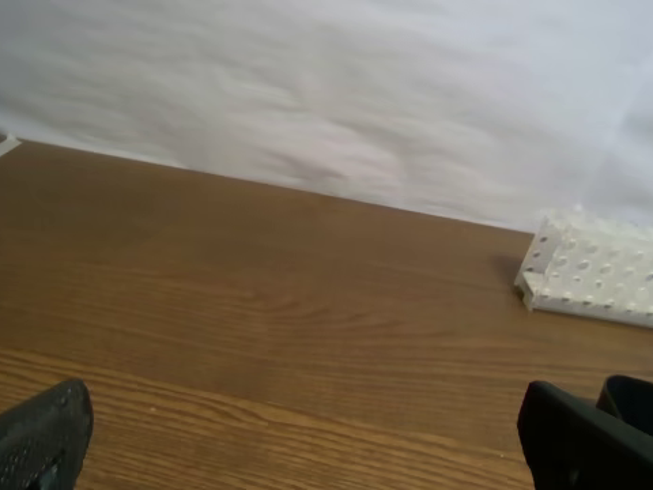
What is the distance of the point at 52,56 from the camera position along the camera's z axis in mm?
573

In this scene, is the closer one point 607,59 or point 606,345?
point 606,345

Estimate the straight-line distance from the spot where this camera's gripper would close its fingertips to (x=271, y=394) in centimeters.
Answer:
23.1

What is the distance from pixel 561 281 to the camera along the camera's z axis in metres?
0.46

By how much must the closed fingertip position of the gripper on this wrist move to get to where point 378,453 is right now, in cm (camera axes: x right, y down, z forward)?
(3.9, 10.0, 19.0)

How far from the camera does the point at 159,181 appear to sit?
58.3cm

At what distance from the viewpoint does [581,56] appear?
0.53 m

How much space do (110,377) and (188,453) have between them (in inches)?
3.33

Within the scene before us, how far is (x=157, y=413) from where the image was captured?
11.13 inches

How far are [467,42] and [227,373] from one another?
0.46m

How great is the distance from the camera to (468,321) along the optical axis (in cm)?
42.8

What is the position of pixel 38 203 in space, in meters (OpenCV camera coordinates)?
(-0.330, -0.048, 0.486)

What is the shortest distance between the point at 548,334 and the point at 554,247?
84 mm

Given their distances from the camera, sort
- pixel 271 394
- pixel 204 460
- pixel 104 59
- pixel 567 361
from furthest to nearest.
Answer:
pixel 104 59, pixel 567 361, pixel 271 394, pixel 204 460

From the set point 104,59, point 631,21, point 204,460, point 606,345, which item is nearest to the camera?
point 204,460

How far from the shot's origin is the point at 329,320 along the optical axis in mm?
395

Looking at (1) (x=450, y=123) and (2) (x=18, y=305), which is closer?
(2) (x=18, y=305)

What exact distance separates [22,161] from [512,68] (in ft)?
2.10

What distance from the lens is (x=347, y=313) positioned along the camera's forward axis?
40.7cm

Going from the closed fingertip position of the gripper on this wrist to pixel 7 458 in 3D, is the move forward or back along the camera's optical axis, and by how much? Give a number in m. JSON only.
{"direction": "back", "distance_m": 0.026}

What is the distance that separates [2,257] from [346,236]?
35.7 centimetres

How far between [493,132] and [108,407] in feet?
1.72

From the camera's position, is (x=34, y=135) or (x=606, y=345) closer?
(x=606, y=345)

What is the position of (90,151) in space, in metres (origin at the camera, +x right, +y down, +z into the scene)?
(-0.351, -0.139, 0.635)

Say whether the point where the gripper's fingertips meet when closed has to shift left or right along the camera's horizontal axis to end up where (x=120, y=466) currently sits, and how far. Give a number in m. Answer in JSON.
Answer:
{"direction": "left", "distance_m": 0.115}

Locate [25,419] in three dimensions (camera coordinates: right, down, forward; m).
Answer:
(-0.053, 0.031, 0.075)

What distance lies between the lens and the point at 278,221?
1.775 ft
